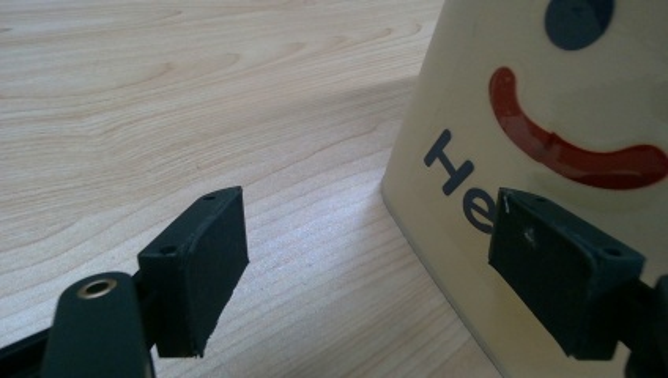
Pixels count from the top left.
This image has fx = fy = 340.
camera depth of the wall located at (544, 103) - 0.08m
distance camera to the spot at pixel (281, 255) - 0.15m
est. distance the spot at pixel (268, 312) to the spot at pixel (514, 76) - 0.11m
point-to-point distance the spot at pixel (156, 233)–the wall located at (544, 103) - 0.14m
